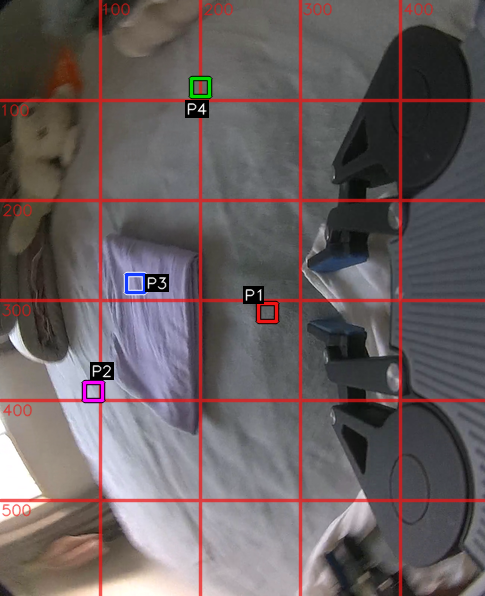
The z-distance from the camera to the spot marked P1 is 7.4 in.
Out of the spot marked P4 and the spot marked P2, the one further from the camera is the spot marked P2.
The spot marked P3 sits 10.4 in from the camera.
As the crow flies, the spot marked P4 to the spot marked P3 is 7.7 in.
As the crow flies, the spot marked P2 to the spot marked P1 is 21.1 in.
